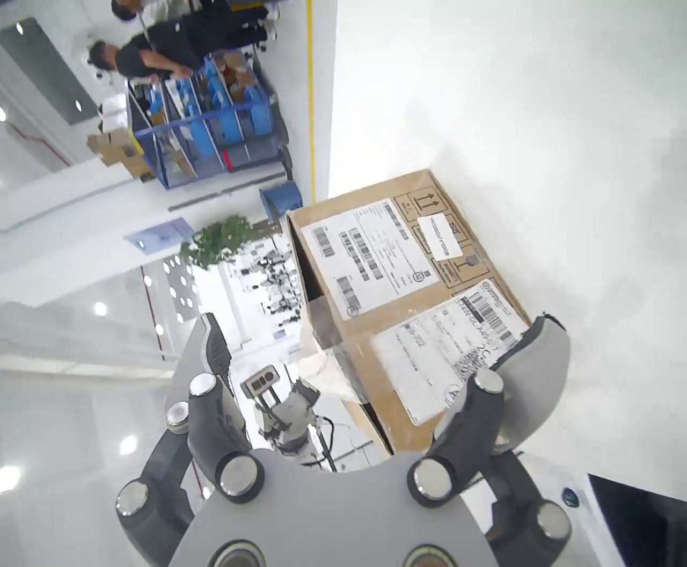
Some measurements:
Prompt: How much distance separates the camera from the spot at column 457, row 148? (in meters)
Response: 0.246

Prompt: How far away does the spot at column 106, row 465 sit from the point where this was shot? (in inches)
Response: 124.5

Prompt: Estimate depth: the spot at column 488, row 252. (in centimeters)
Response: 25.4

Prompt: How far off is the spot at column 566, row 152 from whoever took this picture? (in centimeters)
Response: 16.2

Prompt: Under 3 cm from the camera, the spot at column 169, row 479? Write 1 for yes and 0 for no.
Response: 0

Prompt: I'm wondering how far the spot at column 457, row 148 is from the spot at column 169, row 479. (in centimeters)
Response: 30.4

